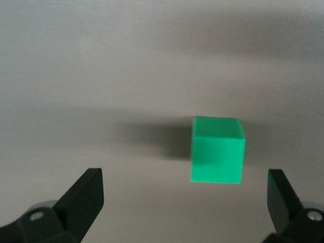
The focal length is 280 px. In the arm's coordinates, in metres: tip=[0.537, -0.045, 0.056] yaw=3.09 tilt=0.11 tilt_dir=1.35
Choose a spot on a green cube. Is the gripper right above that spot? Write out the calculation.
Green cube: pixel (217, 150)
Where the gripper would land: (187, 176)
Offset right in the picture ~ 0.019 m
Offset up in the picture ~ 0.018 m
Picture right, in the arm's axes = (cos(yaw), sin(yaw)) = (cos(3.09), sin(3.09)) = (-0.999, 0.052)
Picture up, in the arm's axes = (-sin(yaw), cos(yaw)) = (-0.052, -0.999)
Move = offset right * picture right + offset up * picture up = 0.019 * (-0.999, 0.052) + 0.018 * (-0.052, -0.999) = (-0.020, -0.017) m
Goal = tip + move = (0.537, -0.045) + (-0.020, -0.017) = (0.517, -0.062) m
Length of the move = sqrt((-0.020)**2 + (-0.017)**2) = 0.026 m
Lined up (within 0.02 m)? 0.026 >= 0.02, so no
